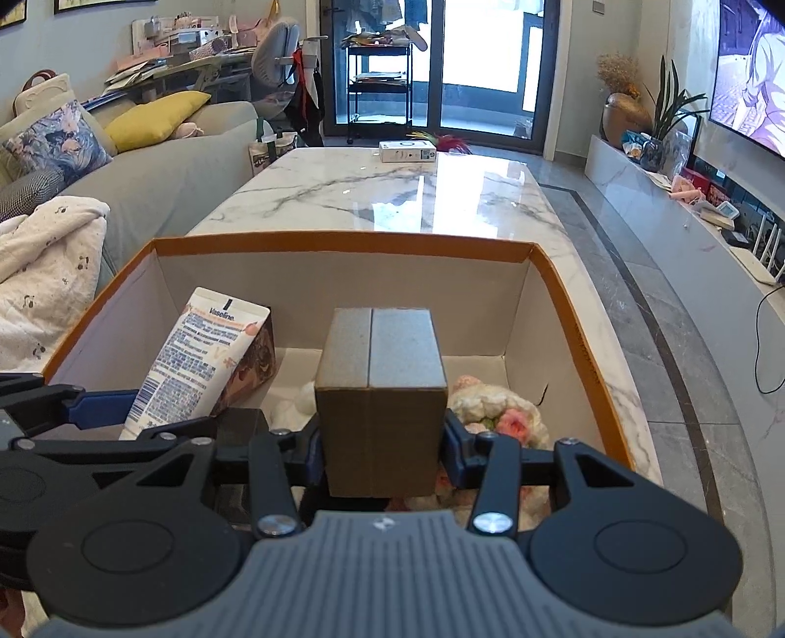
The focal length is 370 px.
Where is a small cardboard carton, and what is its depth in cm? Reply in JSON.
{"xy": [381, 393], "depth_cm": 10.2}
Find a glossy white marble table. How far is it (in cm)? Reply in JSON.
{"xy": [393, 197], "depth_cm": 57.6}
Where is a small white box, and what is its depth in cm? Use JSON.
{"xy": [407, 151], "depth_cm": 70.8}
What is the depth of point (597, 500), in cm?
5.8
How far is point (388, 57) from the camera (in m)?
2.026
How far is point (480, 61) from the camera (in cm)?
209.2
